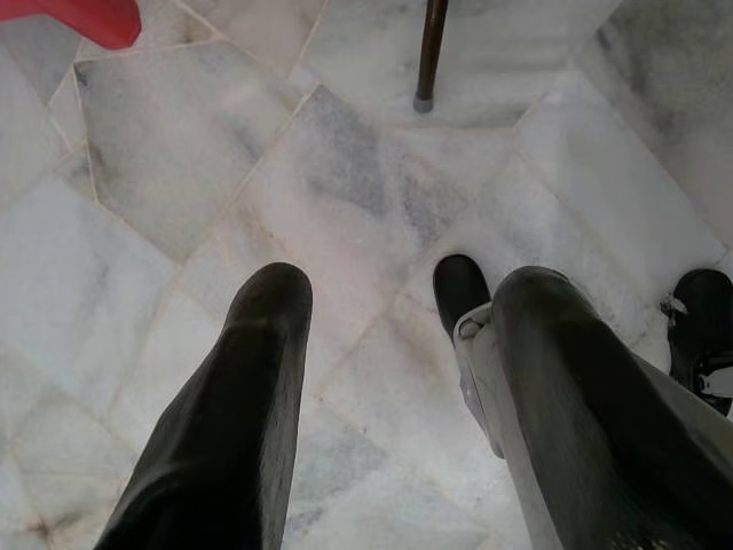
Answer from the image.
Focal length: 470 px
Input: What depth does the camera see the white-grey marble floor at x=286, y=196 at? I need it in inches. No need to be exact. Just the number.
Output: 26
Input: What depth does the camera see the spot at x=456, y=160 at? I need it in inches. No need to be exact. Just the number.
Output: 25
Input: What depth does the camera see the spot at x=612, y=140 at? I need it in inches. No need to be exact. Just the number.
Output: 24
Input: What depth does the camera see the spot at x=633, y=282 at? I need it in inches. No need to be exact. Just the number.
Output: 24
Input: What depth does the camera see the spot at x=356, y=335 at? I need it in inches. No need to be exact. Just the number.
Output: 26
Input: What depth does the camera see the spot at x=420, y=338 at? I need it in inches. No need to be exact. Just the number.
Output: 26
